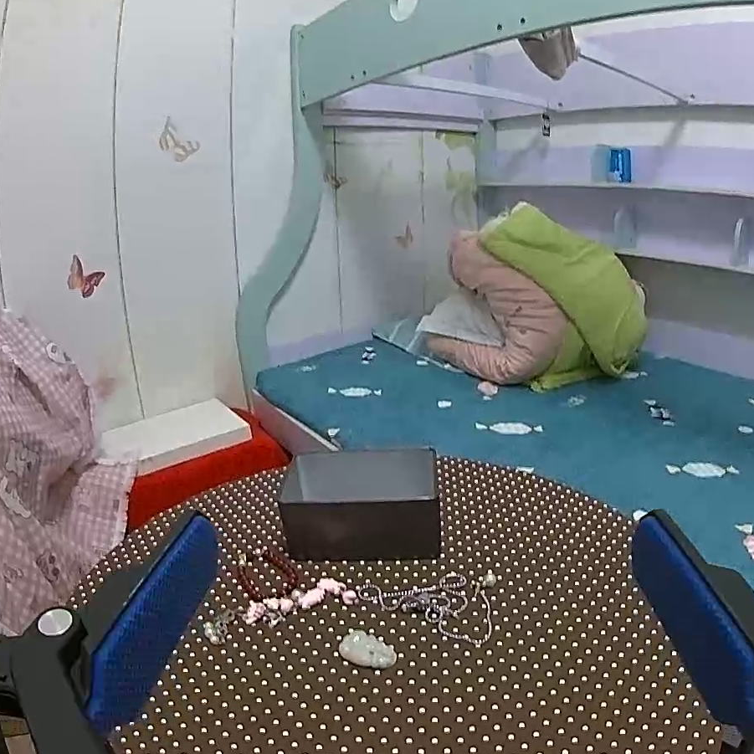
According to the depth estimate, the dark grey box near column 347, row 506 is 431 mm from the camera.
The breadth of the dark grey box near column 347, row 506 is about 139 mm.
